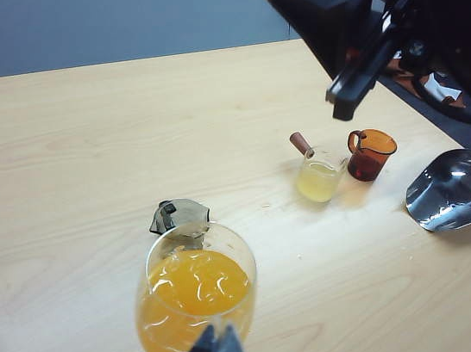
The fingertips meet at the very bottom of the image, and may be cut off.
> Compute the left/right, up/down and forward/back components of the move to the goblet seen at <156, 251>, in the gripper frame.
You'd move 5.8 centimeters to the left, 8.5 centimeters down and 14.1 centimeters forward.
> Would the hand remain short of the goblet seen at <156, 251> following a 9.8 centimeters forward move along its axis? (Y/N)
Y.
